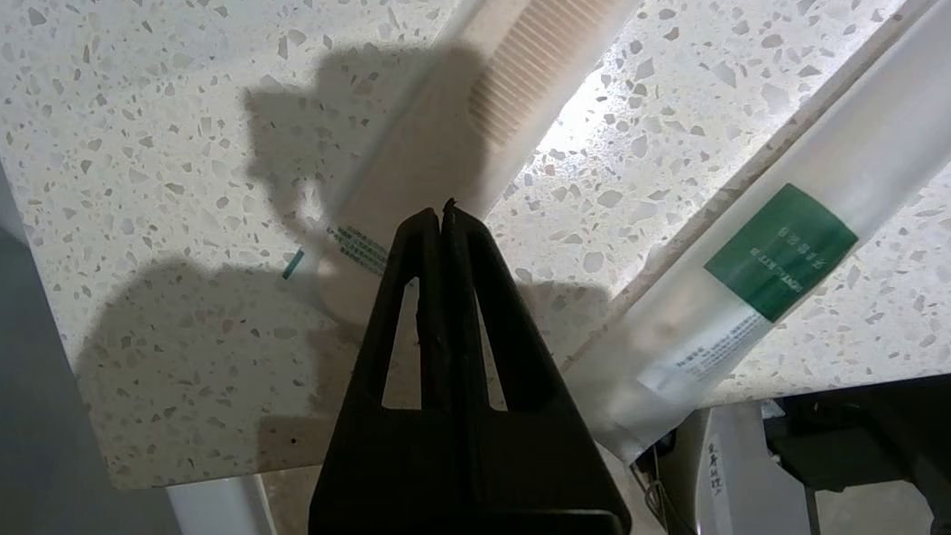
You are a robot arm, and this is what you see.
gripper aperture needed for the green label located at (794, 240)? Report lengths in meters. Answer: 0.027
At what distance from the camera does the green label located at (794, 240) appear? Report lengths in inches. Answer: 5.4
